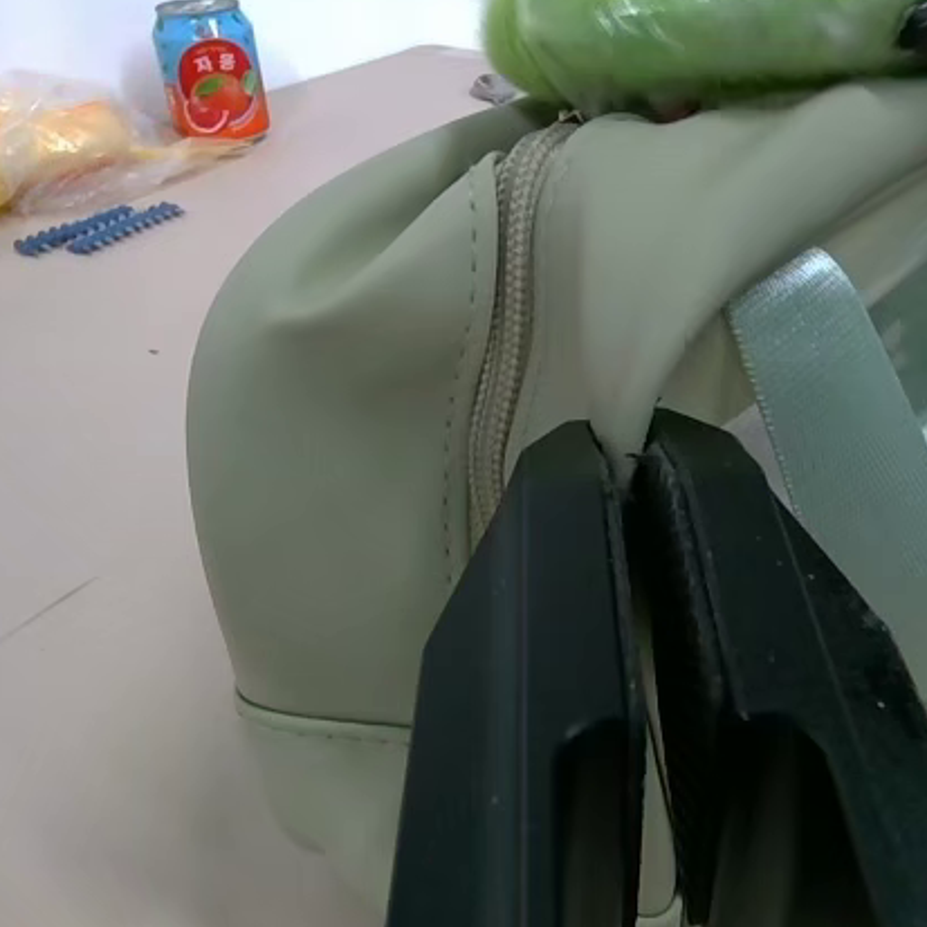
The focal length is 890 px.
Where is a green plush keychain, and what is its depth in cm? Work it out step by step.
Pixel: (602, 21)
Edge pixels: (485, 29), (908, 10)
Size in the image = √((908 - 485)² + (29 - 10)²) = 423 px
Physical size ≈ 6.0 cm
Distance from the camera = focal length · physical size / size in the image = 890 · 6.0 / 423 = 12.6 cm
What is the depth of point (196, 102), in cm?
55.6
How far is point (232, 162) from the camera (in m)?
0.56
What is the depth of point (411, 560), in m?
0.13
